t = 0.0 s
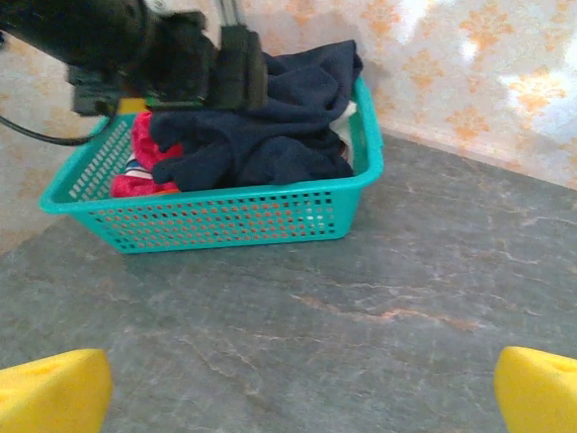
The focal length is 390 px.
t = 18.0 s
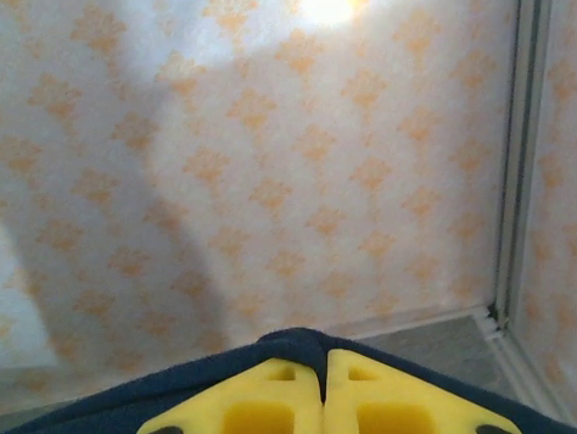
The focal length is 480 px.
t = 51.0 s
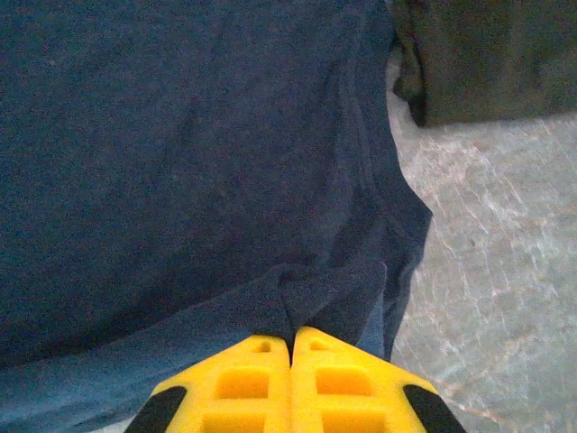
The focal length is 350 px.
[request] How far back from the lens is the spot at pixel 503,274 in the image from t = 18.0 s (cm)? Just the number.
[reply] 74.8
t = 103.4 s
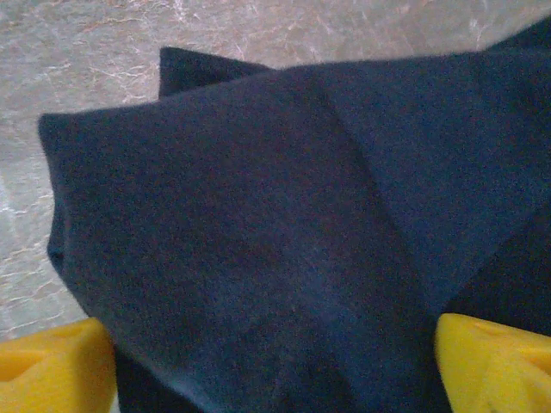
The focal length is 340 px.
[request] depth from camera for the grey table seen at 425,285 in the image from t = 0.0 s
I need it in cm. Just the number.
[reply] 37.7
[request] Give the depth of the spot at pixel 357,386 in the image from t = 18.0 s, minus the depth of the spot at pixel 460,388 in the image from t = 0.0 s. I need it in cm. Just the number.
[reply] -22.4
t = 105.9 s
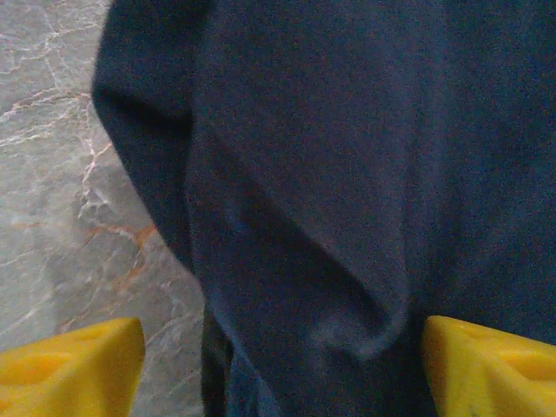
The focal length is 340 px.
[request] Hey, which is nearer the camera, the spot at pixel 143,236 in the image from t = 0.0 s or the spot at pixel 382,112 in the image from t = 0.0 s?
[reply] spot at pixel 143,236 in the image from t = 0.0 s
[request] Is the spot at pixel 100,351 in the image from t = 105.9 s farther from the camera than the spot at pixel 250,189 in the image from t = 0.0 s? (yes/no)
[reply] no
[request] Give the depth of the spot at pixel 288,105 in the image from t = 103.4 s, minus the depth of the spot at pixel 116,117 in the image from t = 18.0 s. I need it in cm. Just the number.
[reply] -46.3
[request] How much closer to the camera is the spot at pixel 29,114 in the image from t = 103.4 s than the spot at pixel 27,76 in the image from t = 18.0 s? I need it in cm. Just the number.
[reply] 41.6
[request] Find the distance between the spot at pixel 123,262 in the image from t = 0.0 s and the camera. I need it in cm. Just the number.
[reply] 46.7
